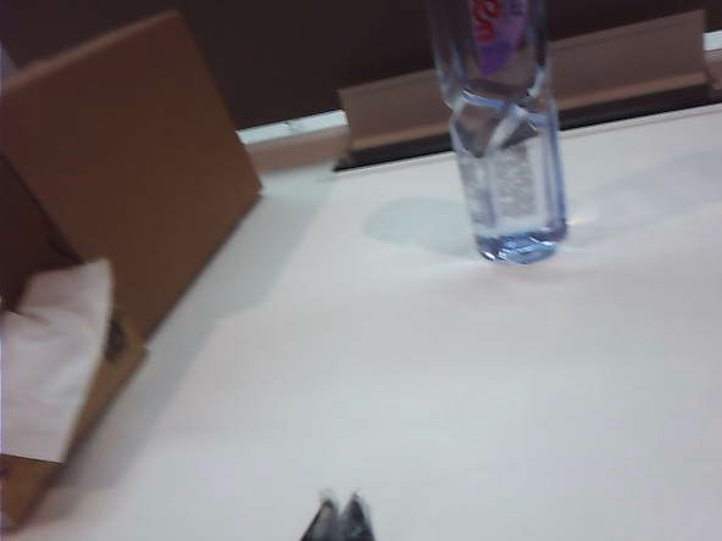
To grasp the brown cardboard box at (126,169), the jaws have to slide left.
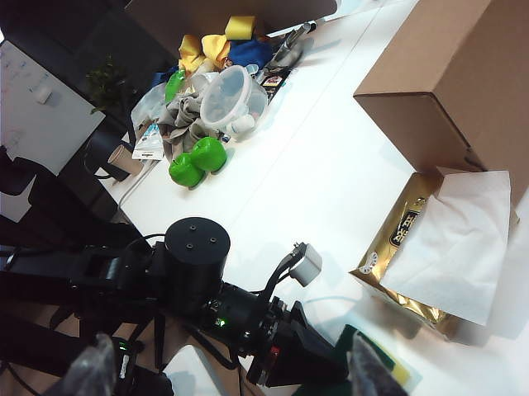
To grasp the brown cardboard box at (445,91), the jaws have to slide right.
